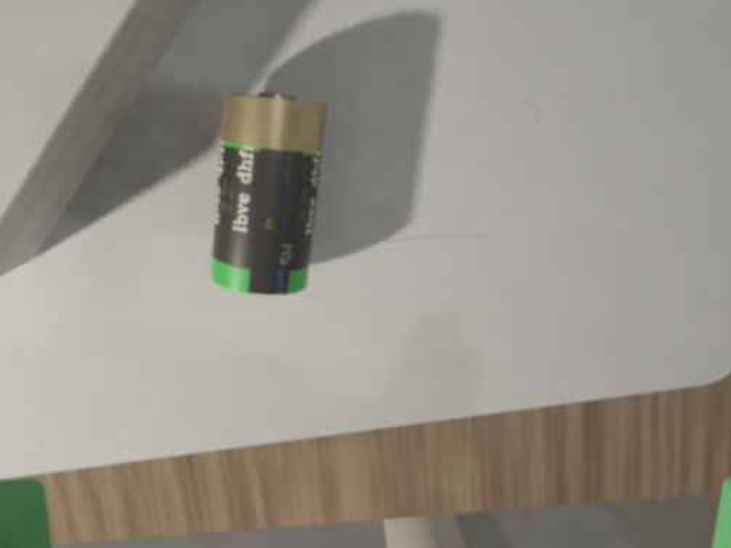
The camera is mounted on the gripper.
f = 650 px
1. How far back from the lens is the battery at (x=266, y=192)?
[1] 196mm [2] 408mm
[1]
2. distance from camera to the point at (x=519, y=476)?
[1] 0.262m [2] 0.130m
[1]
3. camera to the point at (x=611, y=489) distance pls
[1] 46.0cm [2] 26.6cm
[2]
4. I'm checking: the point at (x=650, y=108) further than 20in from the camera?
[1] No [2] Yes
[1]
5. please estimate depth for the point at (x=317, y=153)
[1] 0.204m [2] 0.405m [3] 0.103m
[1]
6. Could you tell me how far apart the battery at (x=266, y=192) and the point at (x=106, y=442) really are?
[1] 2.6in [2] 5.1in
[2]
